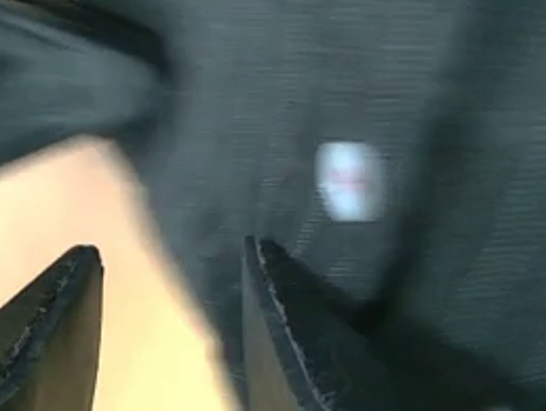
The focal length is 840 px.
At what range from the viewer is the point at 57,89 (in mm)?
194

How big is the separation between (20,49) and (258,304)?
0.11 meters

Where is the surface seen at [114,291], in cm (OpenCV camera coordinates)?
(-5.4, 2.9, 28.4)

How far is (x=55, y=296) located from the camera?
0.11m

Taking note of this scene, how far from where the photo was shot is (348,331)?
0.336 ft

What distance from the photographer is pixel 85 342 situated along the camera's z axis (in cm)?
12.6

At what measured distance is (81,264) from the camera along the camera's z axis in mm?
128

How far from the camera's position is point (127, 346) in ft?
0.92

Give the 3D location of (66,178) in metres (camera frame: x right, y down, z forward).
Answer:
(-0.080, -0.011, 0.317)

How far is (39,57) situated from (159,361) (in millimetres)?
108

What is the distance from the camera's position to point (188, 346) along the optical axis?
9.43 inches

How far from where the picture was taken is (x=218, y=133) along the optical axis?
0.571 feet

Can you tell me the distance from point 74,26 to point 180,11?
2.6 centimetres

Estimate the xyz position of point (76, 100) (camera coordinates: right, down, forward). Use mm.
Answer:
(-47, -25, 195)

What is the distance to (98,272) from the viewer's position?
0.453 feet
